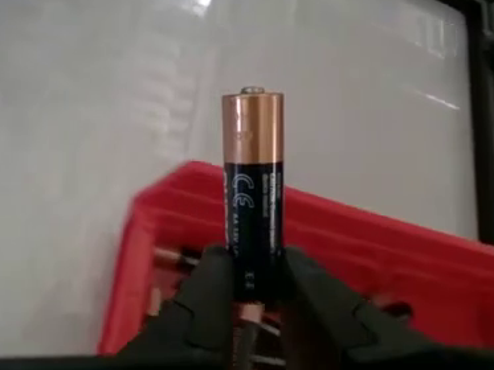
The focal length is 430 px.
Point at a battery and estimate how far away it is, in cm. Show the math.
Pixel: (252, 106)
Endpoints: (252, 87), (252, 300)
Apparent size = 300 - 87 = 213 px
Actual size ≈ 4.9 cm
Depth = focal length * actual size / apparent size = 430 * 4.9 / 213 = 9.9 cm
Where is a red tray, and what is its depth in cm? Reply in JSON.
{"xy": [493, 297], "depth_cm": 29.9}
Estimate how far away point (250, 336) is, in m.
0.245
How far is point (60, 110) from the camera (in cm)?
27.2
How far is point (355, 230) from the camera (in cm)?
21.4
